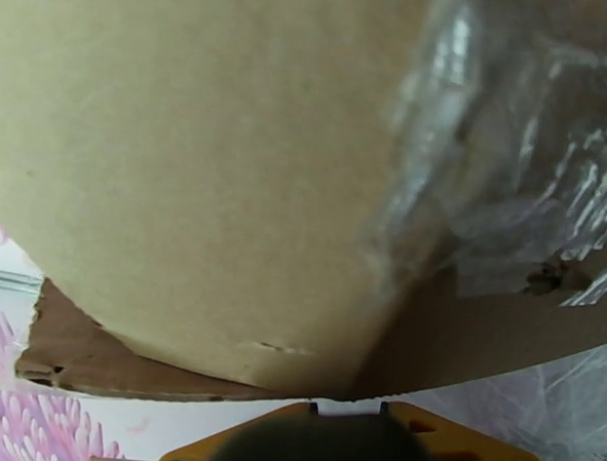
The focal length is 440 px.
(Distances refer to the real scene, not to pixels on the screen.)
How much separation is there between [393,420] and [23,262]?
0.89m

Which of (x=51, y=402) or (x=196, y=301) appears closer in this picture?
(x=196, y=301)

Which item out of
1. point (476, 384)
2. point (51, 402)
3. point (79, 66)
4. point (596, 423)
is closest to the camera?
point (79, 66)

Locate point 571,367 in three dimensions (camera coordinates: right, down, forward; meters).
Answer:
(0.138, 0.075, 0.186)

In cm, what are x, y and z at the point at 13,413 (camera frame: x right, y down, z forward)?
(-58.5, 37.0, 63.4)

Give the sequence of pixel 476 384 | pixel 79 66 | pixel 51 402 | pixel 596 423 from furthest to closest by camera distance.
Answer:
pixel 51 402 → pixel 476 384 → pixel 596 423 → pixel 79 66

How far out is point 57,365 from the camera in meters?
0.07

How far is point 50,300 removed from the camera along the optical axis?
0.270 ft

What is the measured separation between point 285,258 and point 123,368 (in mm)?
45

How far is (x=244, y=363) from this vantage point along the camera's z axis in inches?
2.48

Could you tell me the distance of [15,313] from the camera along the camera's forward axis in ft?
2.47

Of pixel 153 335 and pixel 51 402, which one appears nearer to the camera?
pixel 153 335

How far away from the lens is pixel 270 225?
4.6 cm

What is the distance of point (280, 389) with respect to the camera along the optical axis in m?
0.07

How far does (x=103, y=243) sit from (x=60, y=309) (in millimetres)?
43

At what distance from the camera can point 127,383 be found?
69mm

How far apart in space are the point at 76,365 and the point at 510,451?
3.22 inches

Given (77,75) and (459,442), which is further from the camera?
(459,442)

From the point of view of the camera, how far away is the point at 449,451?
0.225 feet

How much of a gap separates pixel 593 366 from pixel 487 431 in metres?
0.10

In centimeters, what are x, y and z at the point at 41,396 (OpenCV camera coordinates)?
(-52.4, 33.3, 67.4)

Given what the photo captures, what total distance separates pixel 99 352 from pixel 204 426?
742 mm

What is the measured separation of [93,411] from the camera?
0.69 m
